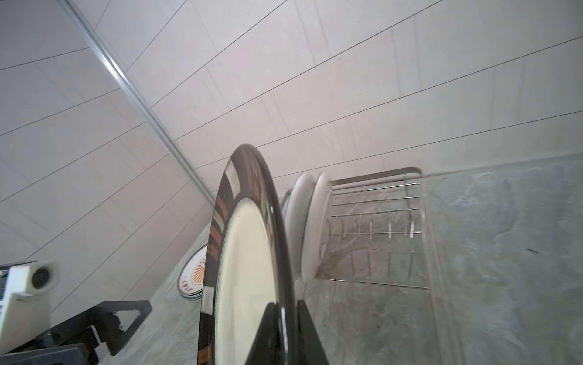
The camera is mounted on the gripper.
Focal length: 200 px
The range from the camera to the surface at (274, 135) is 65 cm.
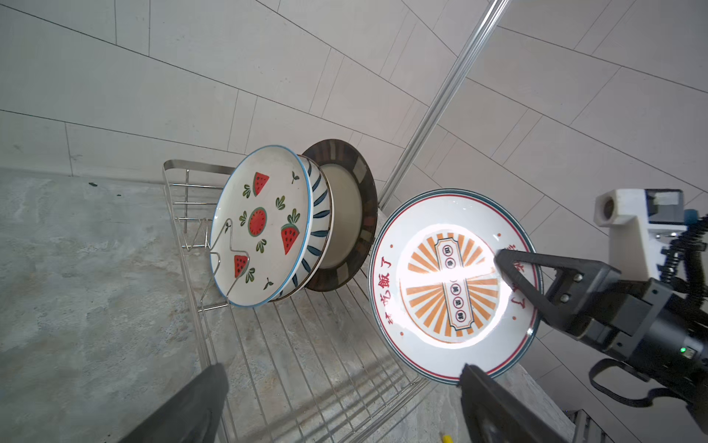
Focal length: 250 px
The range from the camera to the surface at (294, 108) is 56 cm.
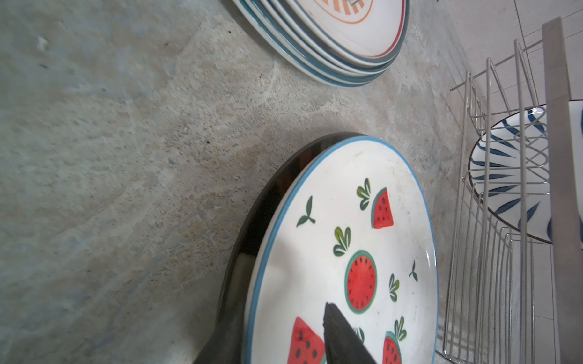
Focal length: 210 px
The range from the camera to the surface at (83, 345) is 8 cm.
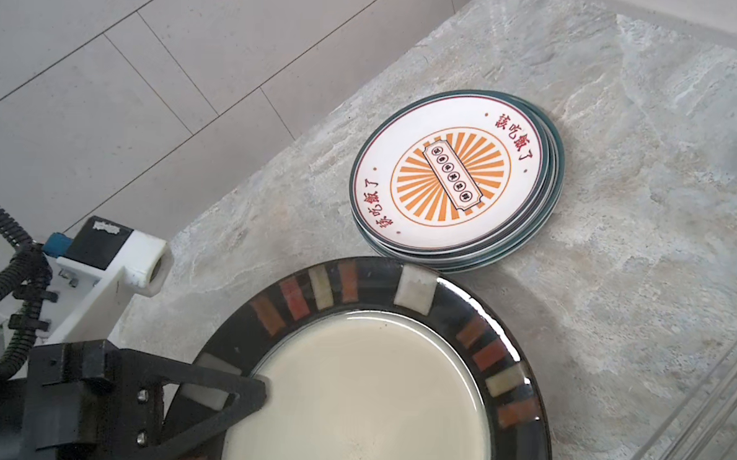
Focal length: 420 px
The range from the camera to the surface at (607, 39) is 44 cm.
